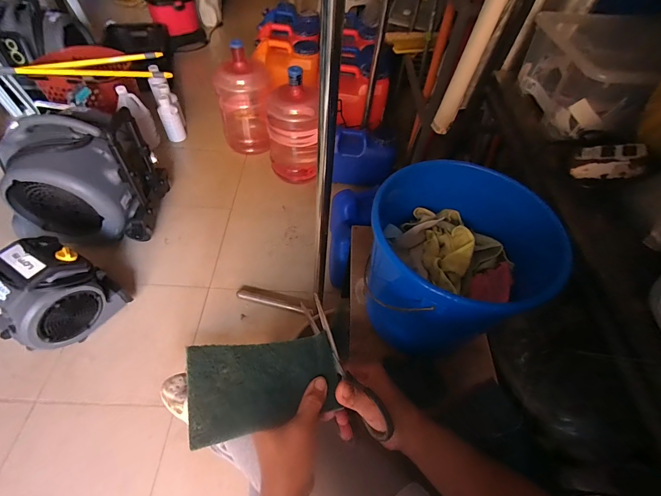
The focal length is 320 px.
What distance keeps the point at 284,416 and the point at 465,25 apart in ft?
3.615

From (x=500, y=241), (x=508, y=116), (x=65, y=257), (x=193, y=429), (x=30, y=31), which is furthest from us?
(x=30, y=31)

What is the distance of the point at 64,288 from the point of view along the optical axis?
88.8 centimetres

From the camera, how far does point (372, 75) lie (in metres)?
1.309

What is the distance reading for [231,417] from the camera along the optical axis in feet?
0.941

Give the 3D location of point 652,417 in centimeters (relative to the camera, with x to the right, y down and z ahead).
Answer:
(36.1, 19.0, 36.0)

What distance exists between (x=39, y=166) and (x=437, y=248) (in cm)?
121.3

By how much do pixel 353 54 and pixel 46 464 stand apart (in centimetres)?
197.4

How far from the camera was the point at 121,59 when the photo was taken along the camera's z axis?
1.637 metres

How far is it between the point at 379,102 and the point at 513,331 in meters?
1.169

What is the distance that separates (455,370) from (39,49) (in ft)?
7.386

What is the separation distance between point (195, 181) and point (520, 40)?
1329 millimetres

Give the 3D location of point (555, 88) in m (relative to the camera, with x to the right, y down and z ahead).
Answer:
(0.443, -0.315, 0.632)

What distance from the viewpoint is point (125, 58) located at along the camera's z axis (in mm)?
1627

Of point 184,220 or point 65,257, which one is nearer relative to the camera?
point 65,257

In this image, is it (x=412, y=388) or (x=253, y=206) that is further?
(x=253, y=206)

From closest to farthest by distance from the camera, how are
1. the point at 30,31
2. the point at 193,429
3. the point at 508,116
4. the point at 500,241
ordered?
the point at 193,429, the point at 500,241, the point at 508,116, the point at 30,31

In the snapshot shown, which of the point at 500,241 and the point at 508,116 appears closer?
the point at 500,241

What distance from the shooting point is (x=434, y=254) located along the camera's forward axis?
61.1 cm

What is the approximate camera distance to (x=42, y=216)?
1.090m

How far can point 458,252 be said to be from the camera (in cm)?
57.8

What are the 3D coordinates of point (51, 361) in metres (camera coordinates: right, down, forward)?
(-0.872, 0.354, 1.004)

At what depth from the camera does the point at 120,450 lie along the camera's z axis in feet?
2.857
